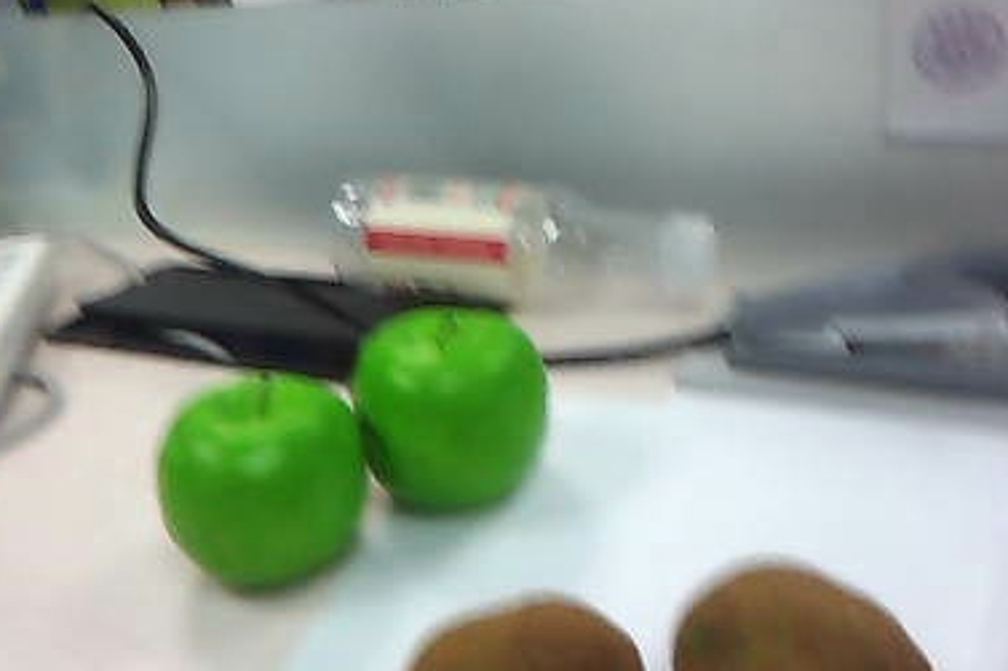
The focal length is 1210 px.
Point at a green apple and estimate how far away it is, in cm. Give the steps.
Position in the image: (447, 383)
Edges: (450, 308), (450, 509)
Size in pixels = 509 - 308 = 201 px
True size ≈ 7.9 cm
Depth = focal length * true size / size in pixels = 1210 * 7.9 / 201 = 47.6 cm
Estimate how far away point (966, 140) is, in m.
0.54
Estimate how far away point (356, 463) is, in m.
0.46
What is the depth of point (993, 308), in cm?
48.4
